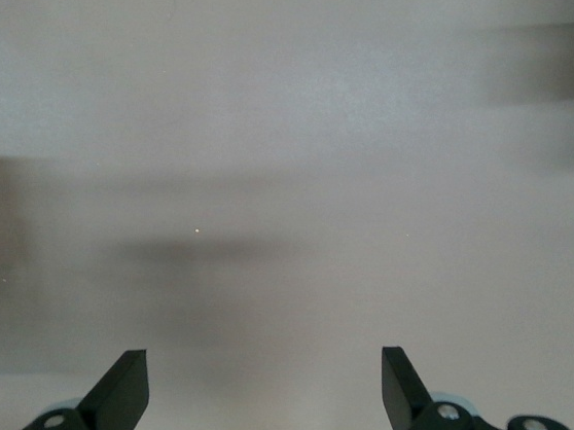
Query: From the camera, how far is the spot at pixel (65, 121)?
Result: 0.568 m.
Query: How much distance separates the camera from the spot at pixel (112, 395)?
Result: 0.123 m.
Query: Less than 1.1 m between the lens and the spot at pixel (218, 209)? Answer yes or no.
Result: Yes.
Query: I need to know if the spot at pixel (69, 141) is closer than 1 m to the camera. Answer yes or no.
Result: Yes.
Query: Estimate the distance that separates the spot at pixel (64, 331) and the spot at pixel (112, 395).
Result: 0.610 m.
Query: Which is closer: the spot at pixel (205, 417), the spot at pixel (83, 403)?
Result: The spot at pixel (83, 403).
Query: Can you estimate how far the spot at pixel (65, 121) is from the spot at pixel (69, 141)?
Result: 0.028 m.
